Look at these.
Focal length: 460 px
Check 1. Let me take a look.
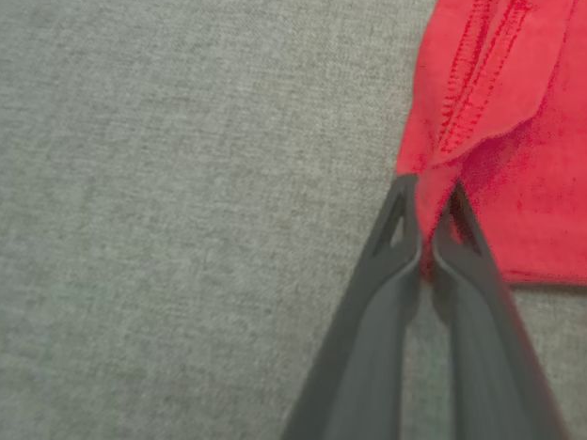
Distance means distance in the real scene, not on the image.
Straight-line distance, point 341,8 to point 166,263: 8.8 cm.
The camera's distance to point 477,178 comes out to 10.7 cm.
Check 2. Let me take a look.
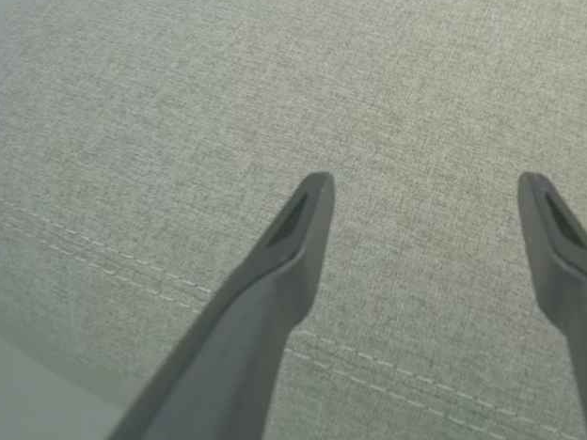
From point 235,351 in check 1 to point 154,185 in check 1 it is 4.5 cm.
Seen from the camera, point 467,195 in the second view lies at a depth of 15.4 cm.
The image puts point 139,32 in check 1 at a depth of 14.2 cm.
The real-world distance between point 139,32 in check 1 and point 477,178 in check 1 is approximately 10.6 cm.
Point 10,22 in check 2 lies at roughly 25.3 cm from the camera.
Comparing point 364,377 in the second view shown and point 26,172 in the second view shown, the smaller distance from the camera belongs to point 364,377 in the second view shown.
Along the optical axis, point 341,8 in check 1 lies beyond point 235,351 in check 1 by 2.9 cm.
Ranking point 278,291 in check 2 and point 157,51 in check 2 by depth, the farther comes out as point 157,51 in check 2.
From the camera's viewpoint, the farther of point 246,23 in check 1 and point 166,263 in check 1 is point 246,23 in check 1.
